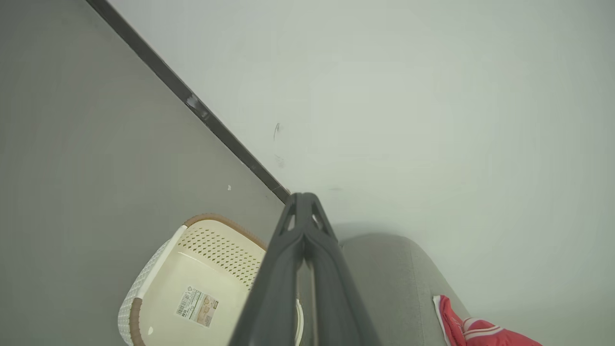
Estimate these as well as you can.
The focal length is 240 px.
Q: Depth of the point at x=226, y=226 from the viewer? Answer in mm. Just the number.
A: 421
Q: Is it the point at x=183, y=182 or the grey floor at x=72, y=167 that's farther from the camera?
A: point at x=183, y=182
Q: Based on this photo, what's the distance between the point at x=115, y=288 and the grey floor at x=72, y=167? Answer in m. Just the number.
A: 0.221
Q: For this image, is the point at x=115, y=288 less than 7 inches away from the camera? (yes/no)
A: No.
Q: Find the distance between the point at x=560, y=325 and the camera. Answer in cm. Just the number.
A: 89.3
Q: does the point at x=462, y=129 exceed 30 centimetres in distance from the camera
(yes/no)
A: Yes.
